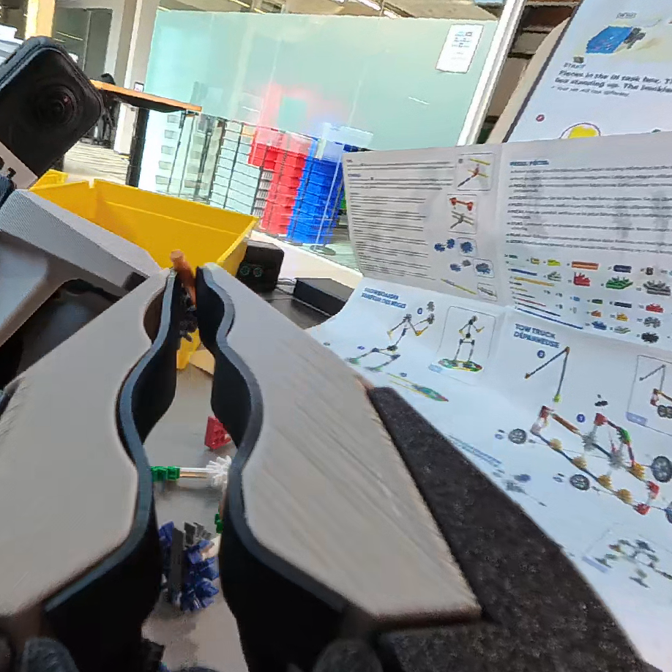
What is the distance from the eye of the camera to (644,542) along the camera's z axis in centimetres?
45.2

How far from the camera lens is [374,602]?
68 millimetres

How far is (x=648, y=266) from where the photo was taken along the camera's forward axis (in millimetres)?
468

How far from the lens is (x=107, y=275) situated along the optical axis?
0.488ft

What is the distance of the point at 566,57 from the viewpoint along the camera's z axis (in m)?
0.574

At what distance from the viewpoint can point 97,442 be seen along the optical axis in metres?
0.080

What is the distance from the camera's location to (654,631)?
1.171 feet
